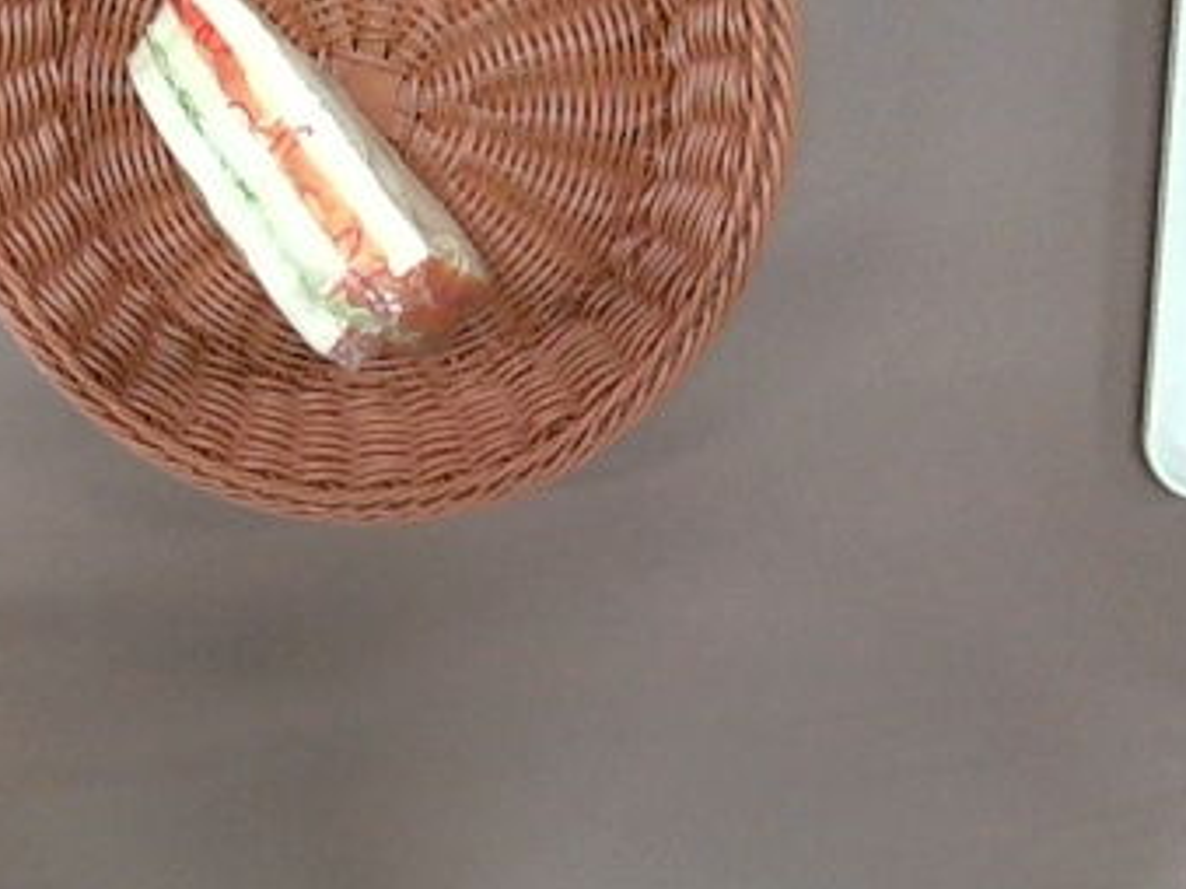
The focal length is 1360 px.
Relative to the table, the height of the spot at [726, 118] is 3.9 cm.
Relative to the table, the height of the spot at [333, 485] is 4.7 cm.
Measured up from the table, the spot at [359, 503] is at 5.4 cm.
